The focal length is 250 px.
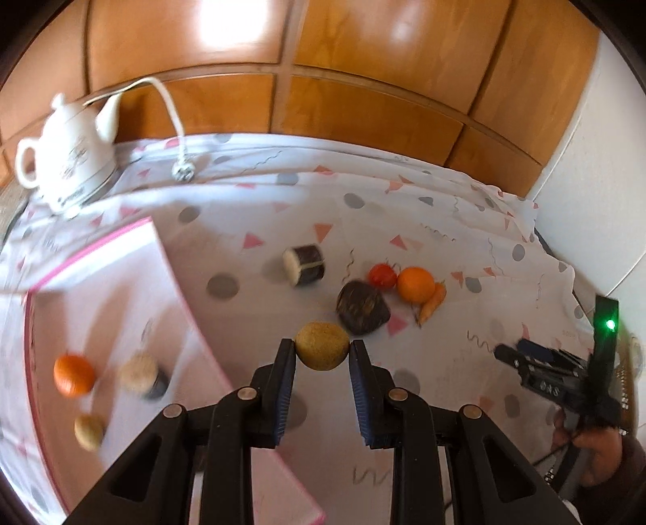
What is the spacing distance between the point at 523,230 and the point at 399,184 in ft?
1.242

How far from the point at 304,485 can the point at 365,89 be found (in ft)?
1.737

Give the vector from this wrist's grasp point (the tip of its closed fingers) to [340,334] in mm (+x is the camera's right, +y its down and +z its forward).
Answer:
(10, -9, -11)

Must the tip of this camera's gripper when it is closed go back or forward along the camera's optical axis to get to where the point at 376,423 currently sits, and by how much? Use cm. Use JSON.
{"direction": "back", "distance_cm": 6.6}

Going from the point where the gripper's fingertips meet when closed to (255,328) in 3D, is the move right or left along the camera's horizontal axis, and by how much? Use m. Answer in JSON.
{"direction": "left", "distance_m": 0.054}

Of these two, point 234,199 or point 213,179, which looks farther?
point 213,179

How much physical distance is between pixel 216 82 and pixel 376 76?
27.0 cm

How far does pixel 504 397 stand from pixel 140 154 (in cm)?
65.0

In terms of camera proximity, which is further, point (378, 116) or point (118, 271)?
point (378, 116)

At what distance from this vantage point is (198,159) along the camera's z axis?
34.3 centimetres

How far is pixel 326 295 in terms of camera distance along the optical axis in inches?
9.33

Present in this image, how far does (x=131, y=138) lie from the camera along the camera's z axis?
30.7 centimetres

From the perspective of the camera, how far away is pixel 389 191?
350 mm

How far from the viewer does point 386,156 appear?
17.03 inches

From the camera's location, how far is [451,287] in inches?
11.17

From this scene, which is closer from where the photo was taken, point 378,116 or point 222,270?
point 222,270

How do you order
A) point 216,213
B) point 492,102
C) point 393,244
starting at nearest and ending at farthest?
point 216,213 < point 393,244 < point 492,102

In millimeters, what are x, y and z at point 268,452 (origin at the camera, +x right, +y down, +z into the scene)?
(-36, 118, 139)

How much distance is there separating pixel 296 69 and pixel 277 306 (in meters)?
0.378

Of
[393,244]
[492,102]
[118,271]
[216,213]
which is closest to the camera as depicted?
[118,271]

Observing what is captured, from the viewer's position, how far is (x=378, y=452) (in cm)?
15.6

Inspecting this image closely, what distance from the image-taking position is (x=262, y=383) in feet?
0.270

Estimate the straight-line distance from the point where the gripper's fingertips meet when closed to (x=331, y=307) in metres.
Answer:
0.101

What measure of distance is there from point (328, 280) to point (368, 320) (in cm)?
6.3

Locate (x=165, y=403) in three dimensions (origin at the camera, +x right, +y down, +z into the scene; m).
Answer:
(-0.115, 0.091, 0.142)

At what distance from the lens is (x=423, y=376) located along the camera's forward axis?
0.204 metres

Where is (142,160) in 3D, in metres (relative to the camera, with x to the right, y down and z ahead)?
(-0.322, -0.219, 0.322)
